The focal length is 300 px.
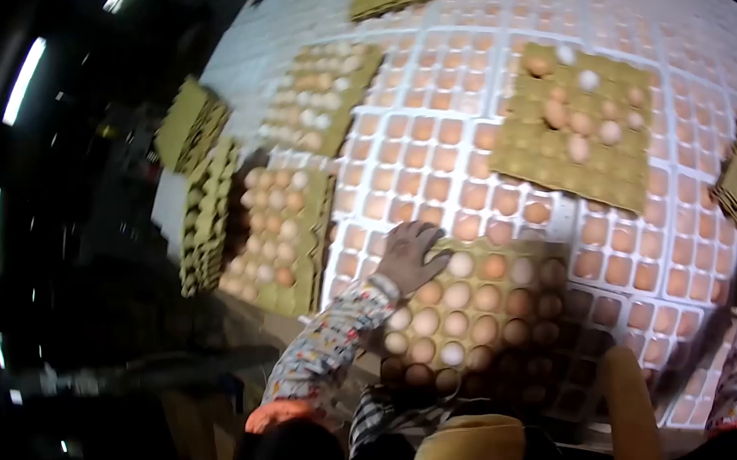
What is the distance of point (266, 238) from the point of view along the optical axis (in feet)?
1.934

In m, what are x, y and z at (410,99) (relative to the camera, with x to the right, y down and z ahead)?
(0.080, -0.271, 0.583)

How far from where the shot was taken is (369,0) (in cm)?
62.7

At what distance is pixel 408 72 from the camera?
1.960 ft

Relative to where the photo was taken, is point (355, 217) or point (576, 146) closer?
point (576, 146)

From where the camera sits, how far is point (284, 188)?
0.594 meters

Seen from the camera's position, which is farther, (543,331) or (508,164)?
(508,164)

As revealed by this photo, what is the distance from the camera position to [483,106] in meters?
0.511

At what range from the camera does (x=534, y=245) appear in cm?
41.7

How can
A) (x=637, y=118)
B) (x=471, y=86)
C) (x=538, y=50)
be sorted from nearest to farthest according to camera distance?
1. (x=637, y=118)
2. (x=538, y=50)
3. (x=471, y=86)

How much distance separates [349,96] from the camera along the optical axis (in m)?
0.621

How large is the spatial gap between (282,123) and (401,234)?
0.427 metres

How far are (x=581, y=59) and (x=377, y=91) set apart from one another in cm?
43.7

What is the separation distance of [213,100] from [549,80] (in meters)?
0.937

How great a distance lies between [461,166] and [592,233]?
0.276 metres

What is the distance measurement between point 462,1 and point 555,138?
17.67 inches

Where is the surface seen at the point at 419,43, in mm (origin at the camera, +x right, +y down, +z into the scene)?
(101, -429, 596)

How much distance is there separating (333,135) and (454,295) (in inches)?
16.16

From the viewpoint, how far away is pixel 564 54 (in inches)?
15.66

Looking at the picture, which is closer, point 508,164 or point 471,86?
point 508,164

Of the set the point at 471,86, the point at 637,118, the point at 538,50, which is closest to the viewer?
the point at 637,118

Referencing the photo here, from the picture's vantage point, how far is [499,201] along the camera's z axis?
0.487 metres

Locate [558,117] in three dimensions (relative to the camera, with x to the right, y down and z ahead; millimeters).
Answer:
(302, -185, 396)
